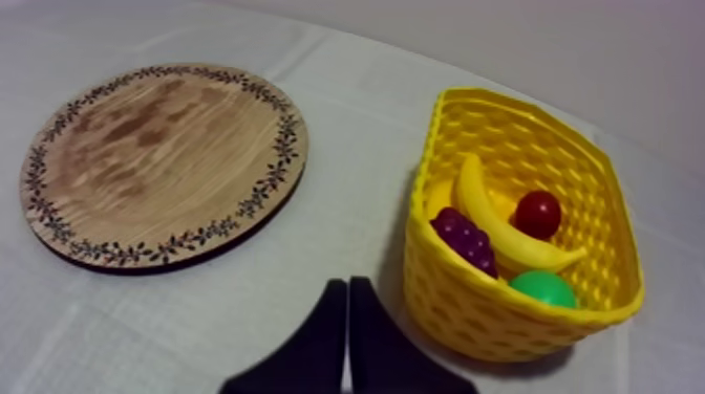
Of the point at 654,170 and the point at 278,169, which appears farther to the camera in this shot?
the point at 654,170

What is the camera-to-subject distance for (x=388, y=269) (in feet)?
1.053

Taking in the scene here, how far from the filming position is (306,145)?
1.258 feet

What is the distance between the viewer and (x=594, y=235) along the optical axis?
1.017ft

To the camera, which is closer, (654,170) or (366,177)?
(366,177)

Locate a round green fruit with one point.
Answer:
(543, 289)

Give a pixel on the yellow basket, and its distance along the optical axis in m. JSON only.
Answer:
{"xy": [463, 306], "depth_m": 0.230}

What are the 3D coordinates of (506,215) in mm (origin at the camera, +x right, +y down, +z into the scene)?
(142, 17, 390)

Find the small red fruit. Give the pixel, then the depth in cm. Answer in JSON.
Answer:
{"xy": [538, 213], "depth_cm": 35.0}

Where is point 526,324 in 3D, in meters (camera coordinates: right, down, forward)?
(0.093, 0.072, 0.213)

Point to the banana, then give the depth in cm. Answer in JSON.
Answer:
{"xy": [507, 230], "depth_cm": 33.4}

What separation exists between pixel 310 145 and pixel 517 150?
20.8cm

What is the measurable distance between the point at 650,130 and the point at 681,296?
0.319 metres

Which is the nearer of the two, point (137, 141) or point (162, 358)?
point (162, 358)

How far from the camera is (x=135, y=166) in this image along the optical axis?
34.2 cm

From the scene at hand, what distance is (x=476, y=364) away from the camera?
0.899ft

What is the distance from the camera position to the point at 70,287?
0.815ft

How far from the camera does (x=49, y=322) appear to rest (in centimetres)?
22.5

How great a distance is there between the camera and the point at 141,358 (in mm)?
229

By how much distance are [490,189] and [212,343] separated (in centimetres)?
30.0

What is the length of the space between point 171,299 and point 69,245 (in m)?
0.101
